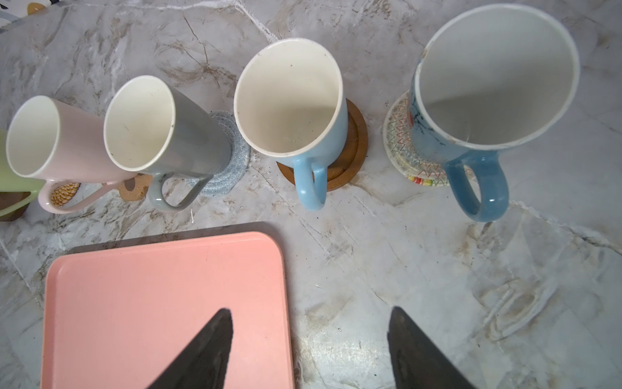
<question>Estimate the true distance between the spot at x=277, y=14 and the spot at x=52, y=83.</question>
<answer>17.1 in</answer>
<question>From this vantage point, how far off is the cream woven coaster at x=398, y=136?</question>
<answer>9.5 in</answer>
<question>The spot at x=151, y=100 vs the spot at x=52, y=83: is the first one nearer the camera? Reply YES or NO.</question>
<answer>YES</answer>
